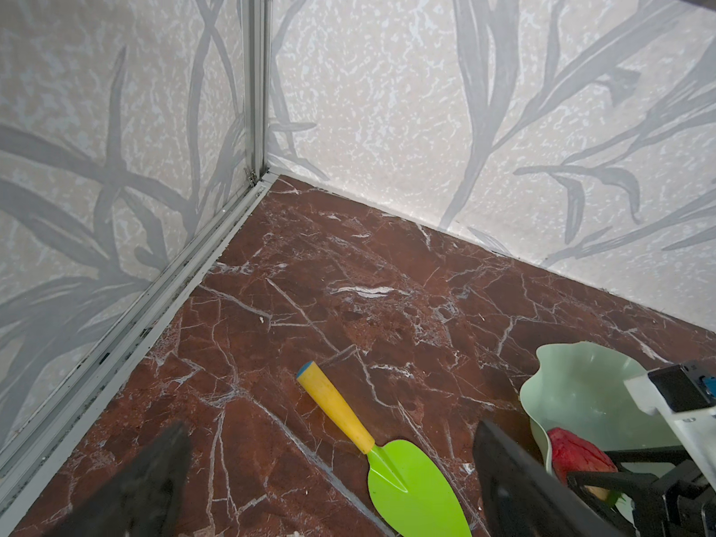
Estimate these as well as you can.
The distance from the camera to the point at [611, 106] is 44.1 cm.
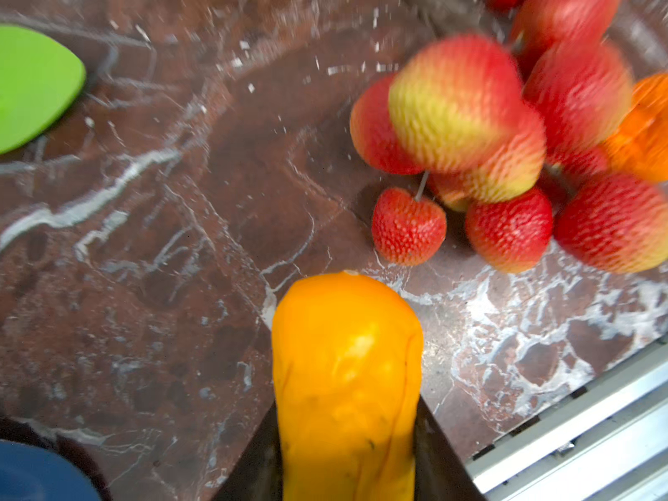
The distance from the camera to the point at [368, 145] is 11.6 cm.
